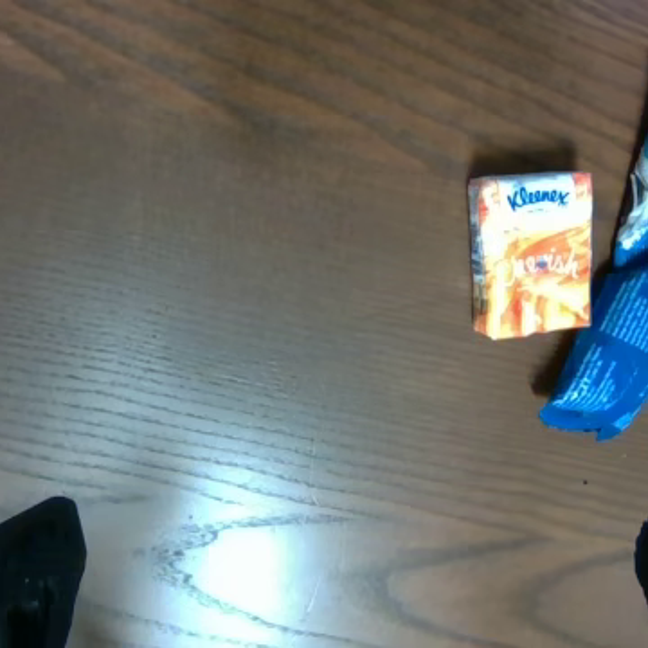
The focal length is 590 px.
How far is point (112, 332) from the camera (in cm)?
26.5
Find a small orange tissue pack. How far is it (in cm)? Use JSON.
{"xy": [530, 209], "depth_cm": 26.1}
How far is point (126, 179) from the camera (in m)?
0.252
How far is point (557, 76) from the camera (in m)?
0.279
